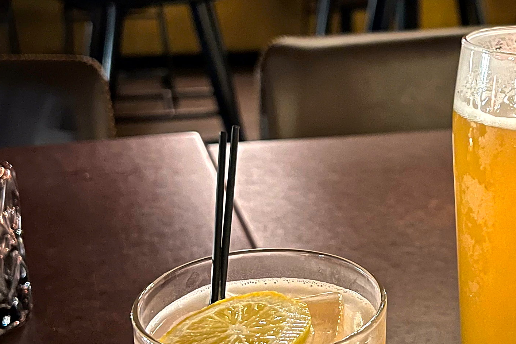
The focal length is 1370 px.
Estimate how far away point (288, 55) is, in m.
1.144
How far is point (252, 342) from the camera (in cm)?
43.8
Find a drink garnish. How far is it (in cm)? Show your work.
Position in the image: (245, 327)
Edges: (160, 340), (309, 320)
Span in the image = √((309 − 160)² + (340 − 320)²) = 150 px
Physical span ≈ 4.9 cm
Distance = focal length × physical span ÷ span in the image = 1370 × 4.9 ÷ 150 = 44.8 cm
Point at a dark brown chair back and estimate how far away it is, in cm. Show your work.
Position in the image: (359, 82)
Edges: (261, 95), (456, 72)
Span in the image = √((456 − 261)² + (95 − 72)²) = 196 px
Physical span ≈ 17.0 cm
Distance = focal length × physical span ÷ span in the image = 1370 × 17.0 ÷ 196 = 118.8 cm
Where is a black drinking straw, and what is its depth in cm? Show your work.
Position in the image: (224, 213)
Edges: (213, 302), (231, 127)
Span in the image = √((231 − 213)² + (302 − 127)²) = 176 px
Physical span ≈ 6.0 cm
Distance = focal length × physical span ÷ span in the image = 1370 × 6.0 ÷ 176 = 46.7 cm
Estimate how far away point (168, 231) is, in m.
0.748
